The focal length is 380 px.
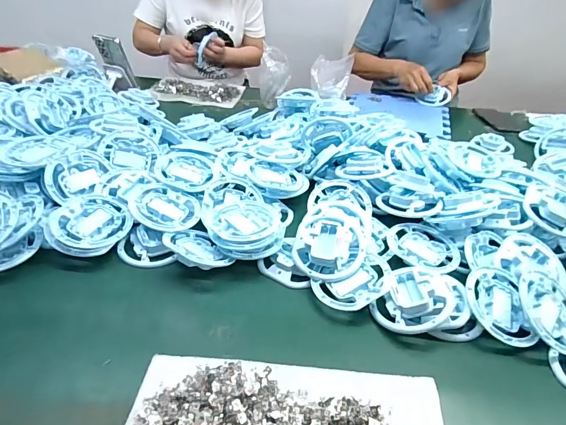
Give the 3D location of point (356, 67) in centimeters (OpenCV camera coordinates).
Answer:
(25.8, -50.6, 133.4)

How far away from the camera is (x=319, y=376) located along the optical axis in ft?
1.355

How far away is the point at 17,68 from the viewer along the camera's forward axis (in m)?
1.031

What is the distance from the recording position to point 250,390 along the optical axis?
1.249 feet

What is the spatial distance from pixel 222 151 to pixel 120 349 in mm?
436

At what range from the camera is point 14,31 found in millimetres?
1138

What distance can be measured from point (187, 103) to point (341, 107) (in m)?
0.472

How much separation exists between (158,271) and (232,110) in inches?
26.81

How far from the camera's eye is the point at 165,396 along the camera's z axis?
369 mm

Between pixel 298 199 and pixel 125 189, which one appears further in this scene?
pixel 298 199

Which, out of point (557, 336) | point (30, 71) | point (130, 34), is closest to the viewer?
point (557, 336)

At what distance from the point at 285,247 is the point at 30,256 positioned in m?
0.361

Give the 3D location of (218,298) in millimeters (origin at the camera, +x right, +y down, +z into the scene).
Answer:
(-86, 114, 505)

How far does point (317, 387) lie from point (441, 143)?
1.815 feet

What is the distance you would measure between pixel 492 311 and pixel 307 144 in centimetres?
46.2

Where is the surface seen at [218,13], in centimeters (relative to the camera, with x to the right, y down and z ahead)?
(-23.8, -73.0, 140.3)

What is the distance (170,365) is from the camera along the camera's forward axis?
0.404m

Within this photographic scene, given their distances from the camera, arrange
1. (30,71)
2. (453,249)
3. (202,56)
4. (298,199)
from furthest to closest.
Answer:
(202,56) > (30,71) > (298,199) > (453,249)

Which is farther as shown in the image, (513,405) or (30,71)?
(30,71)

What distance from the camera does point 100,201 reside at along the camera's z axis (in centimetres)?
60.2

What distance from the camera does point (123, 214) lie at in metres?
0.589

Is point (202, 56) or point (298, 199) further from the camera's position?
point (202, 56)

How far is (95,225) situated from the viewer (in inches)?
22.22
